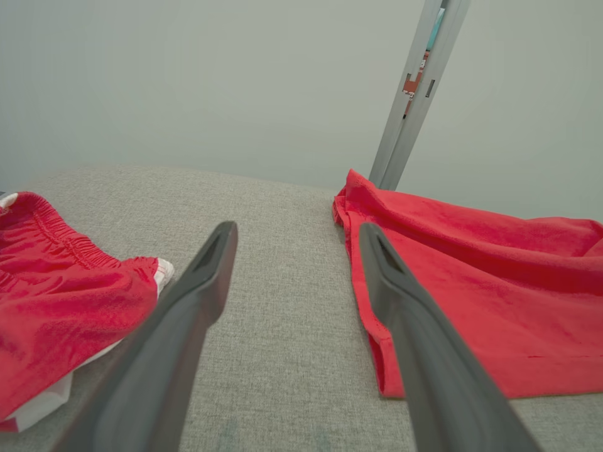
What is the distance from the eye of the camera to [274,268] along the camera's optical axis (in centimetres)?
25.9

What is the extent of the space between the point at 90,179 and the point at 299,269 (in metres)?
0.27

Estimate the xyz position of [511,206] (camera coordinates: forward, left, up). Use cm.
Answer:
(78.4, -52.8, 5.0)

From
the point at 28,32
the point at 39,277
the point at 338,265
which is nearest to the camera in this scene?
the point at 39,277

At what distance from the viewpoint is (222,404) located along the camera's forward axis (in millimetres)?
168

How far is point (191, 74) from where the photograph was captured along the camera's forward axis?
1.949 feet

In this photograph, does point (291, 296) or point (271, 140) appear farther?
point (271, 140)

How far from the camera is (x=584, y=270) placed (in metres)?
0.28

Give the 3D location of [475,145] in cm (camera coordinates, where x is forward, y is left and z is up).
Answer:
(69.4, -39.1, 18.1)

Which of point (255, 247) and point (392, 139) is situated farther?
point (392, 139)

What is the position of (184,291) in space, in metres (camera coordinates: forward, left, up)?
(0.075, 0.029, -0.016)

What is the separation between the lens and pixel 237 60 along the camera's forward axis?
0.58 metres

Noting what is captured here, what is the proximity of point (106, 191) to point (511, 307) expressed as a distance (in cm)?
40.4

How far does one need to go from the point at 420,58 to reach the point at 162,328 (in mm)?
686

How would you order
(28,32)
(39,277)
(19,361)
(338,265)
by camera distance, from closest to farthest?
(19,361) < (39,277) < (338,265) < (28,32)

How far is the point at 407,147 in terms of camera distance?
69.5 cm

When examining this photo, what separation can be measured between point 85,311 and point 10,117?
780 millimetres

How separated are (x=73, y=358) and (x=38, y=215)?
0.20 meters

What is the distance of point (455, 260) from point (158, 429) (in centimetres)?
28.5

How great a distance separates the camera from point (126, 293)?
0.531 feet

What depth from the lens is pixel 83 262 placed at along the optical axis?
8.78 inches

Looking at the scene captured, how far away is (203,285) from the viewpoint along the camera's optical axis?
0.253 feet

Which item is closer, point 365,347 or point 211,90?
point 365,347
